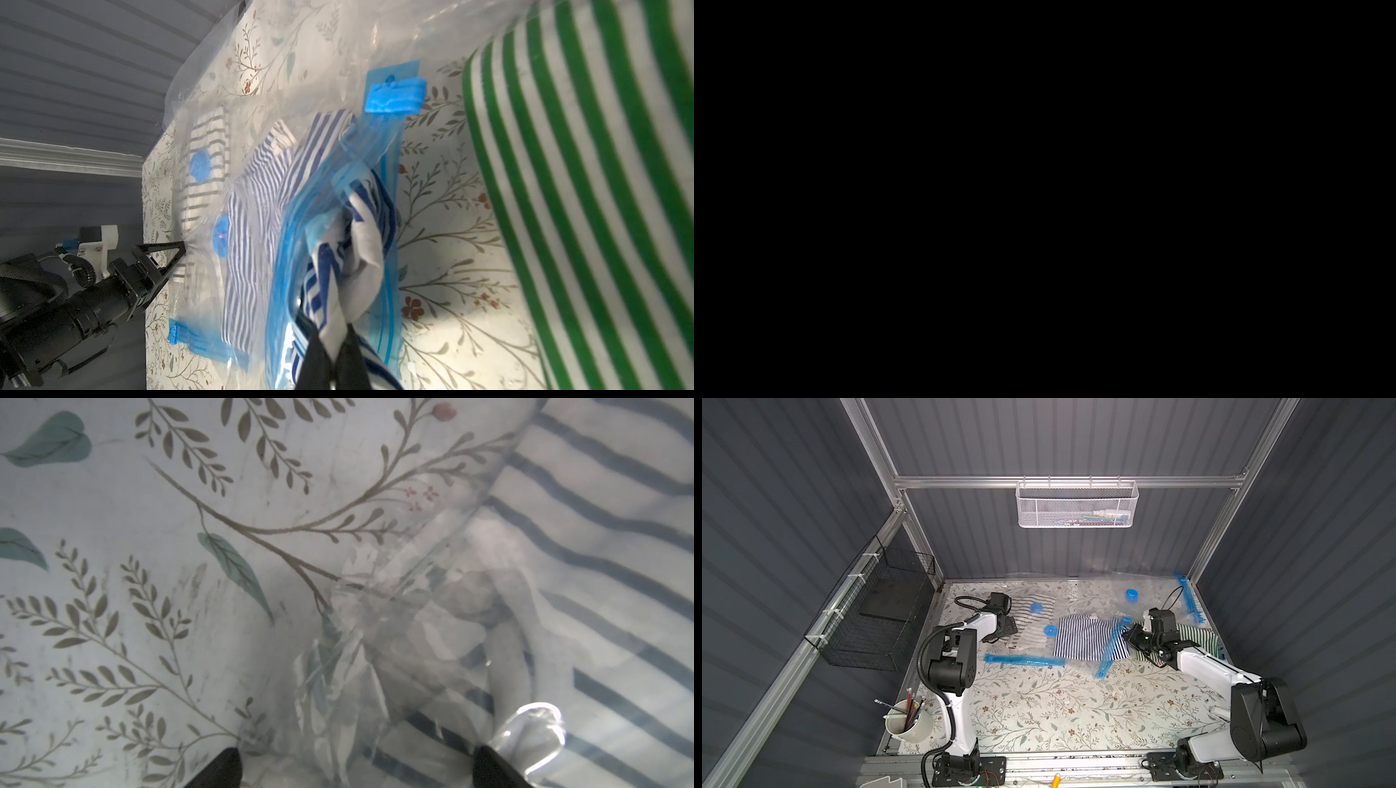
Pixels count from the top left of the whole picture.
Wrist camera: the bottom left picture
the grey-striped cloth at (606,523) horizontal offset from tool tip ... 4 in to the right
